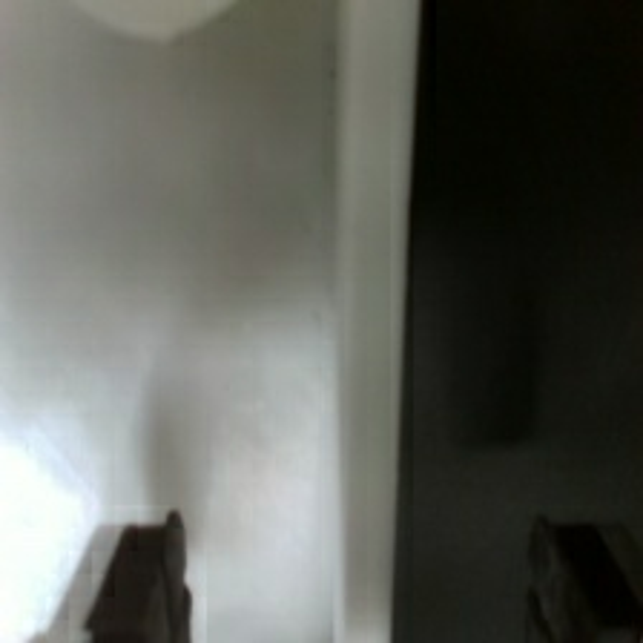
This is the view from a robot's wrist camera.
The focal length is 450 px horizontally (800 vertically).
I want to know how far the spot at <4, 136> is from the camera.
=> 7.4 centimetres
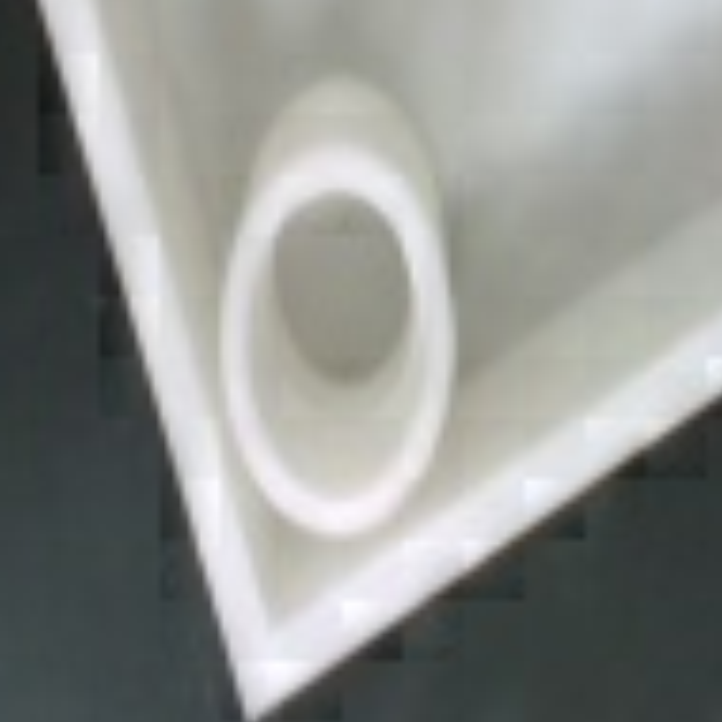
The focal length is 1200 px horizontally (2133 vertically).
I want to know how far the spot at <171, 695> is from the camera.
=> 20.9 centimetres
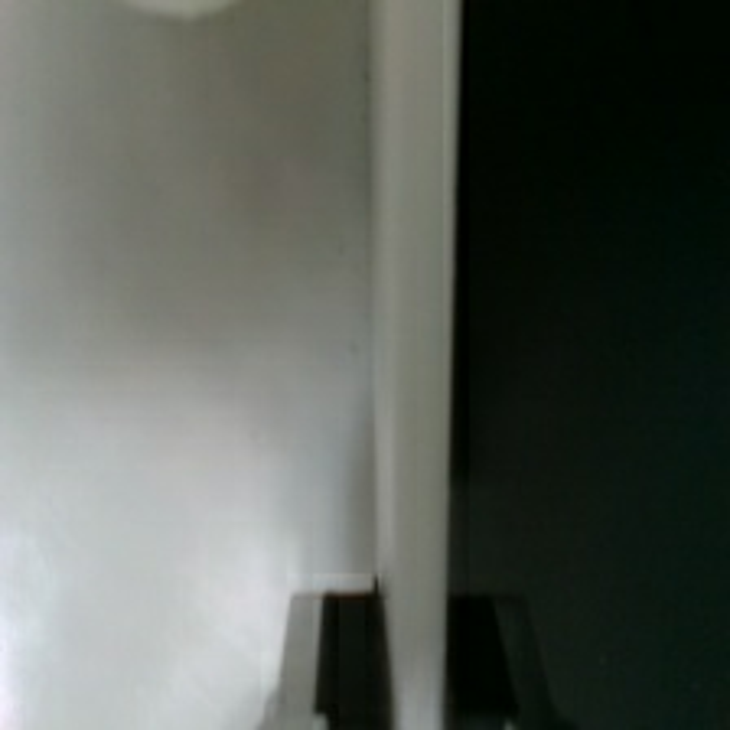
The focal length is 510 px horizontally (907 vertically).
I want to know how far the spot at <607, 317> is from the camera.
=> 11.9 centimetres
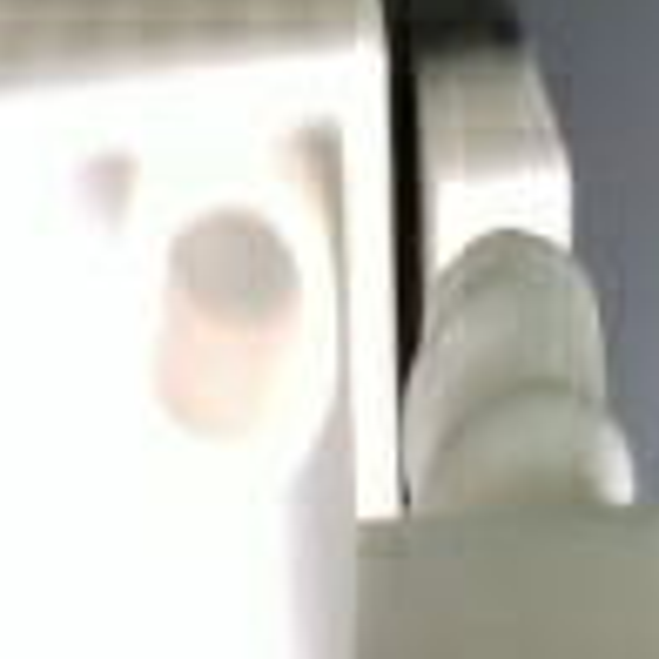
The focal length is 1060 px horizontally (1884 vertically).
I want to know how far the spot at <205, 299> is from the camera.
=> 19.5 centimetres
